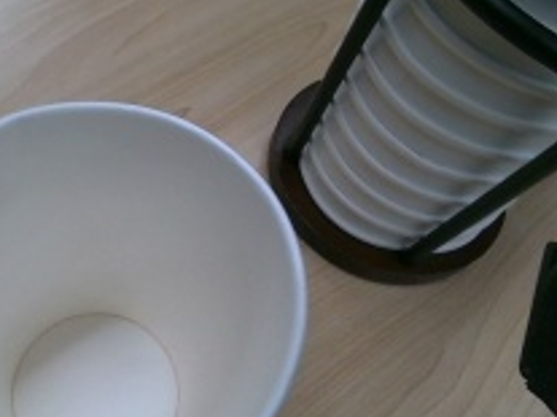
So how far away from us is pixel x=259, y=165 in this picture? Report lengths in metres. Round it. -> 0.27
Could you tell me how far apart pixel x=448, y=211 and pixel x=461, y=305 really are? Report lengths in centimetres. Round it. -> 6
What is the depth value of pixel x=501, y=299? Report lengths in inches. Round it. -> 11
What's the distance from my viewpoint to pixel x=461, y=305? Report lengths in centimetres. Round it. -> 26
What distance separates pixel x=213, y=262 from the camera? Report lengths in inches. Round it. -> 6
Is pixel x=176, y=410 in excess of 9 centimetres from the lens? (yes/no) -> yes
